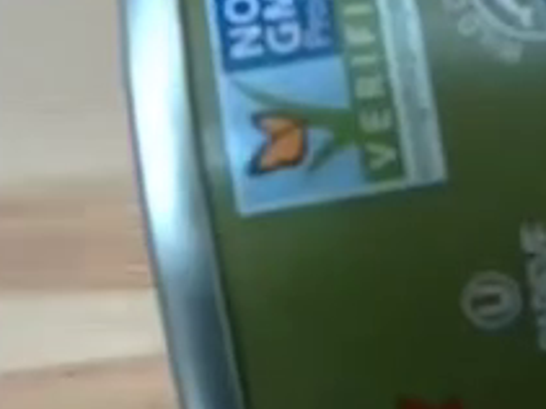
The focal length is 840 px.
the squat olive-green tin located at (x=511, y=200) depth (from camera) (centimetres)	5.3
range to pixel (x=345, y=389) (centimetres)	5.5
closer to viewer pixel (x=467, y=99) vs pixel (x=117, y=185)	pixel (x=467, y=99)
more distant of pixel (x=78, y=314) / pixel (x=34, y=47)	pixel (x=78, y=314)
